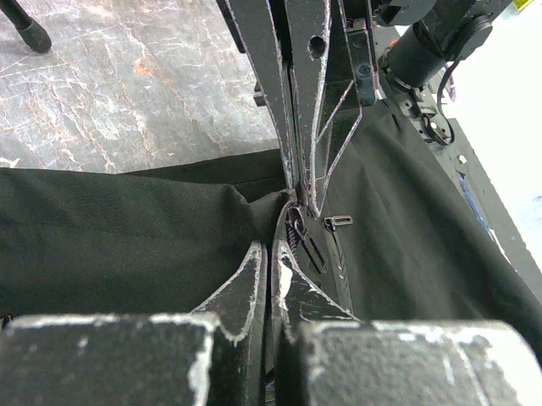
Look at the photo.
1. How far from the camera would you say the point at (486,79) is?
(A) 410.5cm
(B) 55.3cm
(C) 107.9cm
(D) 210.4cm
B
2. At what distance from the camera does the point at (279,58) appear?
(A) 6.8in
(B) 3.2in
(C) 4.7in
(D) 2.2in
A
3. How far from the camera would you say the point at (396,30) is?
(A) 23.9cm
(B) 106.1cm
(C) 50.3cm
C
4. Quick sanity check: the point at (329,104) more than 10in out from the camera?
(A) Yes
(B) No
B
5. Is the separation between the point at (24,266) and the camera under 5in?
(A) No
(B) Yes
A
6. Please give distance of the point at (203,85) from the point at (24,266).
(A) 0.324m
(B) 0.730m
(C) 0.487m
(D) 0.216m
D
